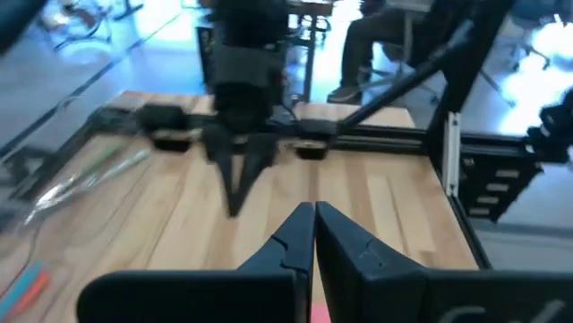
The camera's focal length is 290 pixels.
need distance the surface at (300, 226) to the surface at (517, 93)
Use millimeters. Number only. 3361
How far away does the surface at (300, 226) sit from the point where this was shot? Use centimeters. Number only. 8.1
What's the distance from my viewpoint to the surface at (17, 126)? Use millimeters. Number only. 2028
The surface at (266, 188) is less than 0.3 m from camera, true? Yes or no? No
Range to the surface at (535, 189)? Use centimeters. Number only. 173.9
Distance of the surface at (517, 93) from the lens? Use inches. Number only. 103.4
